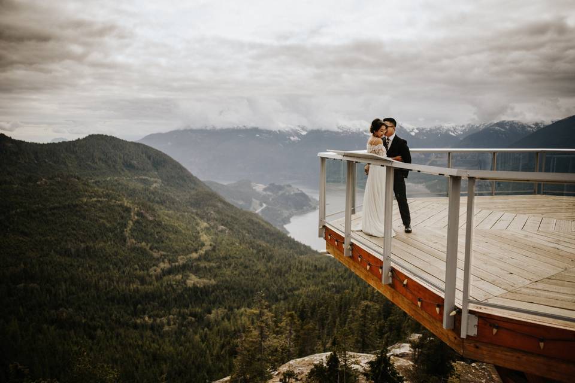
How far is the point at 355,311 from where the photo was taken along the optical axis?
4325 cm

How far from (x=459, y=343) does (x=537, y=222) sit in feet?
6.36

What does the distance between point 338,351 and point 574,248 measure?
21.1 m

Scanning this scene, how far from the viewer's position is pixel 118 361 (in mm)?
61094

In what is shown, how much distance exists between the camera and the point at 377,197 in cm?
562

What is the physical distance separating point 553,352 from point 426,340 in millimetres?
21009

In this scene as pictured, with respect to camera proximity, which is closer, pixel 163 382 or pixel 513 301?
pixel 513 301

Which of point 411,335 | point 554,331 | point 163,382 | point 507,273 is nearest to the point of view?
point 554,331

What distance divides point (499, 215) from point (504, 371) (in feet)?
6.31

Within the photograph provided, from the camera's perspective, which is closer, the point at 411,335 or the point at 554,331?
the point at 554,331

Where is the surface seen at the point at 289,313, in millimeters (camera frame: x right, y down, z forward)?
(226, 13153, 39031)

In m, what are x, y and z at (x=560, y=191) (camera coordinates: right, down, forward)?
(2.35, 0.00, 3.11)

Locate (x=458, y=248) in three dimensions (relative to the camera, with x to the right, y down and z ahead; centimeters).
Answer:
(169, 56, 357)

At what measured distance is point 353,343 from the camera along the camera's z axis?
118 ft

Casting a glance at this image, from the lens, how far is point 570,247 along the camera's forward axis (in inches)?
136

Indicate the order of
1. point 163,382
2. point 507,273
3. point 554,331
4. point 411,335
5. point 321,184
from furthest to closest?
point 163,382 → point 411,335 → point 321,184 → point 507,273 → point 554,331

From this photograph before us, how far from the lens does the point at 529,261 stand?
419 centimetres

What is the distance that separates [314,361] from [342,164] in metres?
26.8

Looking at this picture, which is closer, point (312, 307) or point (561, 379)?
point (561, 379)

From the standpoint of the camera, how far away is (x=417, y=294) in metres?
4.20

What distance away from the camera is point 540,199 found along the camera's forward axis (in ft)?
14.5

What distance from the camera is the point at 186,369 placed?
5812cm

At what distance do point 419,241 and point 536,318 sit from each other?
234cm
